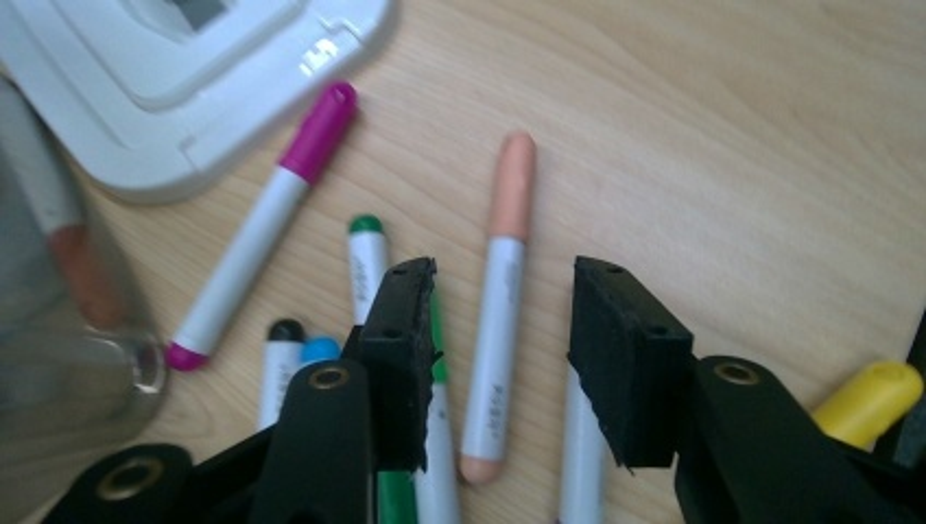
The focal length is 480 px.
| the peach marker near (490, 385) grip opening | 14 mm |
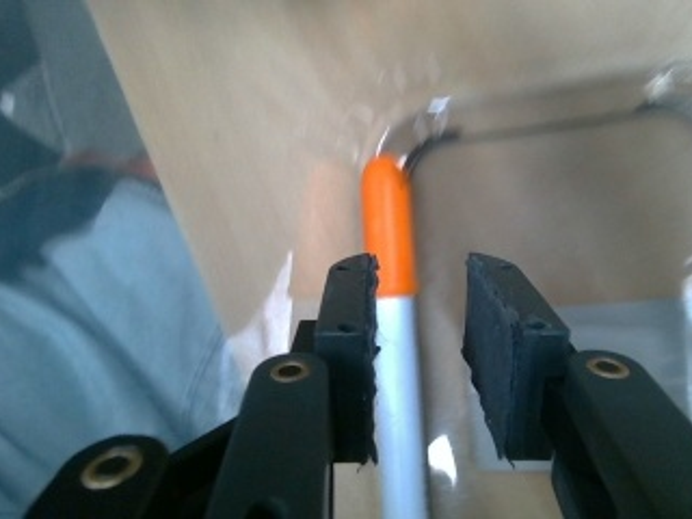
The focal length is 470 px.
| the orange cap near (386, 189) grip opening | 15 mm |
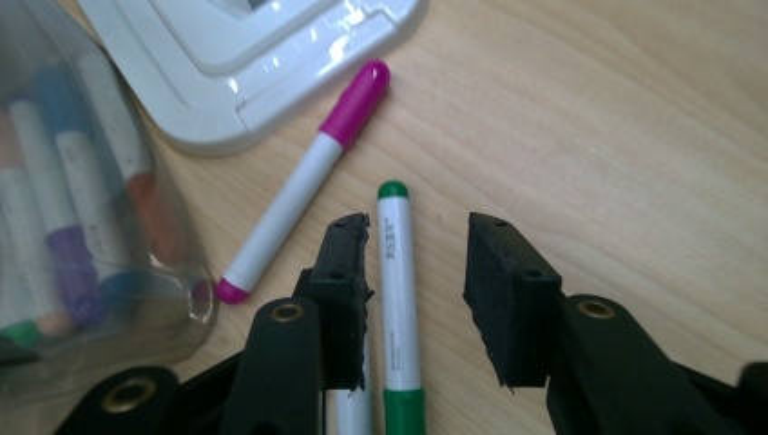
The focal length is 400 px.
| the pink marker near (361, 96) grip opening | 13 mm |
